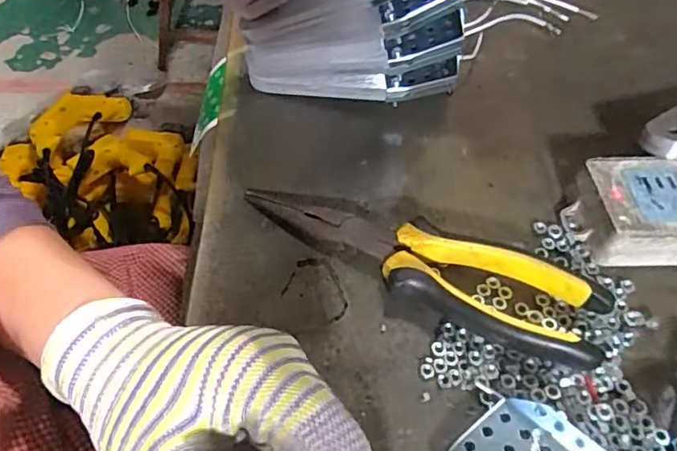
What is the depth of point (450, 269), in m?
0.277
